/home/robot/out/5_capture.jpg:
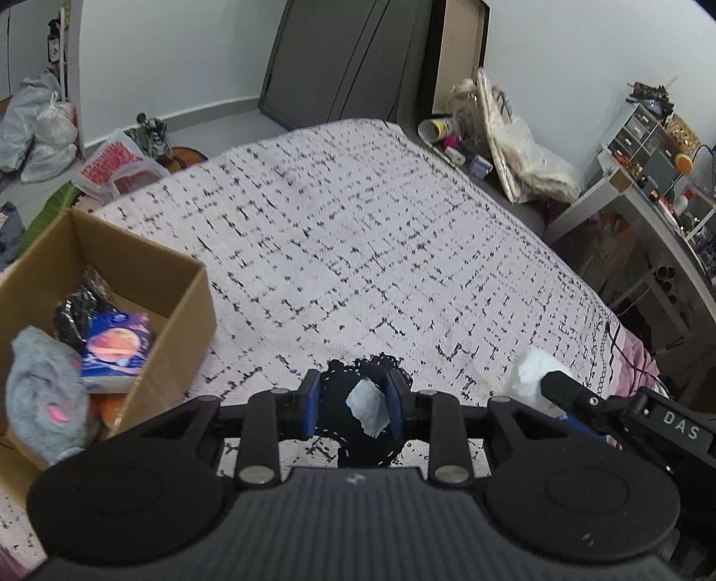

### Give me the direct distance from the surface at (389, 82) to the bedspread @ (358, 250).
1024 millimeters

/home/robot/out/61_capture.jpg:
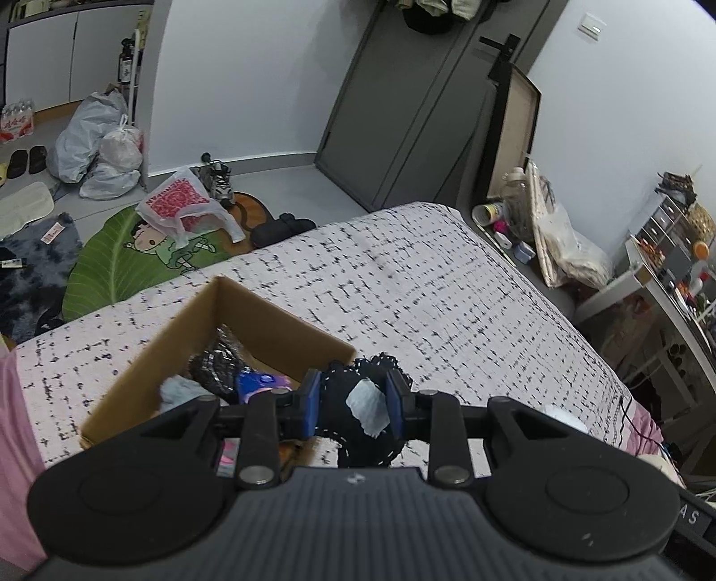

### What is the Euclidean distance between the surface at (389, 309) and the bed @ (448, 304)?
118 millimeters

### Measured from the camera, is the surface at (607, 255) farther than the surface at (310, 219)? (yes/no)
no

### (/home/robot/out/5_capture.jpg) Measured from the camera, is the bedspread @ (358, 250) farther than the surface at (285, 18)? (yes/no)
no

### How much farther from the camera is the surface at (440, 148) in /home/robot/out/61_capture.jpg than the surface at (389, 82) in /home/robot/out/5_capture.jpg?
178 millimeters

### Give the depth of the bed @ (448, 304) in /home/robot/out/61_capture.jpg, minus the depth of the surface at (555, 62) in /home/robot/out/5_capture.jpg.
-147 millimeters

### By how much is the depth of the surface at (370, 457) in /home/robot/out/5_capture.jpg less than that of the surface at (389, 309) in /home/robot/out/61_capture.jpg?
360 millimeters

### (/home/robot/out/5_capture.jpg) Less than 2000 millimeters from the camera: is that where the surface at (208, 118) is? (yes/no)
yes

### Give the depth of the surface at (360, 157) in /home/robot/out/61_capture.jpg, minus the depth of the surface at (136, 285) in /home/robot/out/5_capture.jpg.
1291 millimeters

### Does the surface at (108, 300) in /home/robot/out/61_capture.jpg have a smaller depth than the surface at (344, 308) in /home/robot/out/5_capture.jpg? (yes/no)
no

